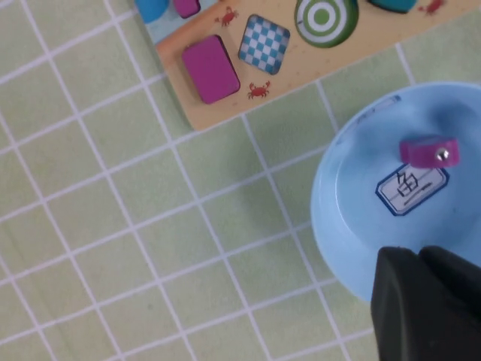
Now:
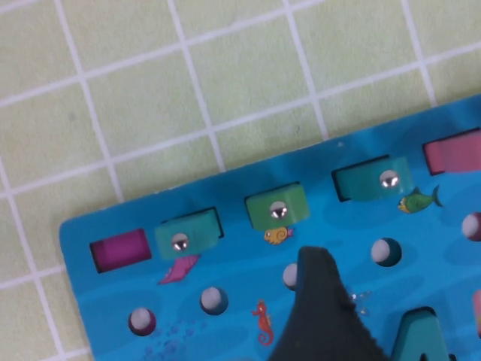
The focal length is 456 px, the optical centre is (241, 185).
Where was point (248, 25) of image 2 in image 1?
out of view
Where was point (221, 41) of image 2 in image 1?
out of view
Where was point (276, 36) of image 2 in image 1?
out of view
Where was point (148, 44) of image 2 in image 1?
out of view
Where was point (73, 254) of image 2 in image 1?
out of view
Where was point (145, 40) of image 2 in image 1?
out of view
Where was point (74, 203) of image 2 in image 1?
out of view
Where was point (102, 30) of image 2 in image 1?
out of view
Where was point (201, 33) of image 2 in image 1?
out of view
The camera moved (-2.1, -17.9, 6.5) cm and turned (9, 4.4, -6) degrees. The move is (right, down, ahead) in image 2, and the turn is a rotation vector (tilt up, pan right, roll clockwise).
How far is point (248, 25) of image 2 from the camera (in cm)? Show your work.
In image 1: out of view, so can't triangulate
Estimated depth ≈ 20.2 cm
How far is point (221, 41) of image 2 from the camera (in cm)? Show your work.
In image 1: out of view, so can't triangulate
Estimated depth ≈ 20.3 cm
